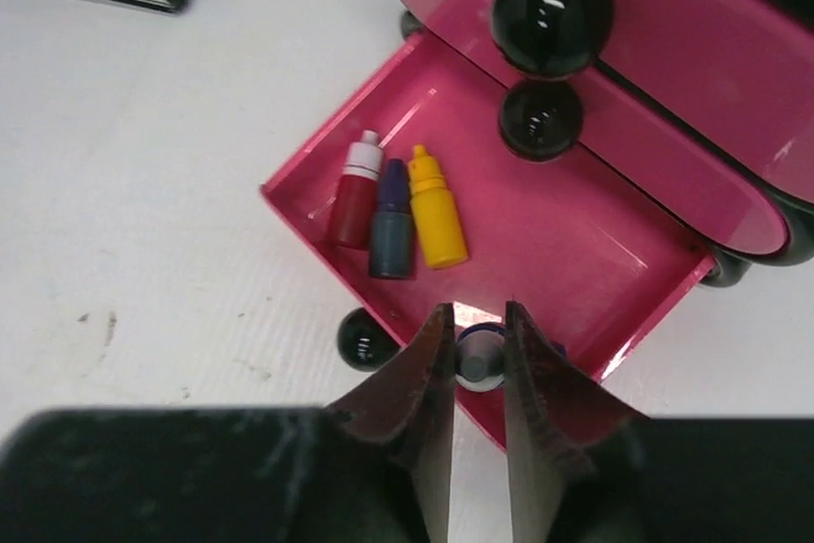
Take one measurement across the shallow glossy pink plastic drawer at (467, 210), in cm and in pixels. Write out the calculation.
True size ≈ 16.8 cm
Edges: (353, 98), (620, 361)
Size in pixels = √((620 − 353)² + (361 − 98)²) = 375 px
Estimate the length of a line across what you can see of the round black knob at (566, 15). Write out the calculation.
True size ≈ 2.8 cm
Edges: (492, 15), (611, 15)
Size in pixels = 611 − 492 = 119 px
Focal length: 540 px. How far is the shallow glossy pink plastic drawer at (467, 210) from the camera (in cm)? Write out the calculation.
Distance from the camera = focal length × true size ÷ size in pixels = 540 × 16.8 ÷ 375 = 24.2 cm
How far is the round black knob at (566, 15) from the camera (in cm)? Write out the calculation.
Distance from the camera = focal length × true size ÷ size in pixels = 540 × 2.8 ÷ 119 = 12.7 cm
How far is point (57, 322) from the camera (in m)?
0.28
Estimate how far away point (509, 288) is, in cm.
26.2
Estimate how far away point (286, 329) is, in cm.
27.4
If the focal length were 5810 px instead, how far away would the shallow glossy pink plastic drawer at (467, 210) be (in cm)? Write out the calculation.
Distance from the camera = focal length × true size ÷ size in pixels = 5810 × 16.8 ÷ 375 = 260.3 cm
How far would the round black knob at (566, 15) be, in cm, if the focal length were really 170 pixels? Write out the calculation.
Distance from the camera = focal length × true size ÷ size in pixels = 170 × 2.8 ÷ 119 = 4.0 cm
